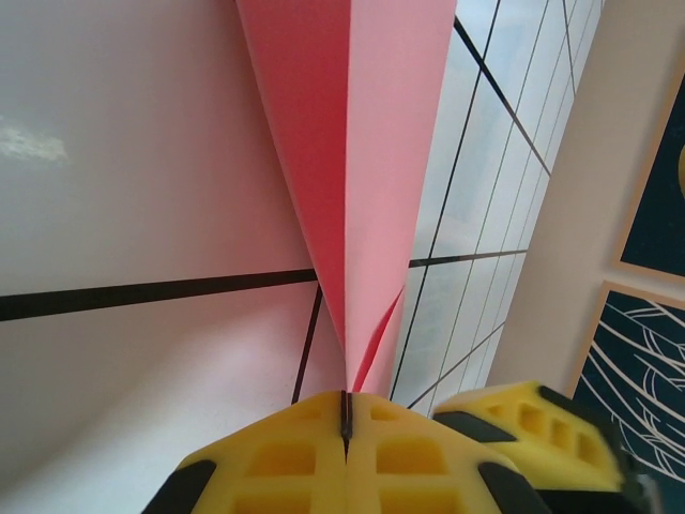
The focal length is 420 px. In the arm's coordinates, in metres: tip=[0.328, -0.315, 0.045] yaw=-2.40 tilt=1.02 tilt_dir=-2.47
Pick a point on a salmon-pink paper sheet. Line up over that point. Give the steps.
Salmon-pink paper sheet: pixel (348, 70)
Going straight down, the gripper lands at: (233, 356)
Offset right in the picture ≈ 0.037 m
Offset up in the picture ≈ 0.065 m
Picture right, in the arm's axes = (cos(yaw), sin(yaw)) = (cos(-2.40), sin(-2.40)) = (-0.737, -0.675)
Picture up, in the arm's axes = (-sin(yaw), cos(yaw)) = (0.675, -0.737)
Move = offset right × picture right + offset up × picture up = 0.037 × (-0.737, -0.675) + 0.065 × (0.675, -0.737) = (0.017, -0.073) m
Target = tip + move = (0.328, -0.315) + (0.017, -0.073) = (0.345, -0.388) m
Distance to move = √(0.017² + (-0.073)²) = 0.075 m
Already lined up (within 0.02 m)? 0.075 ≥ 0.02, so no
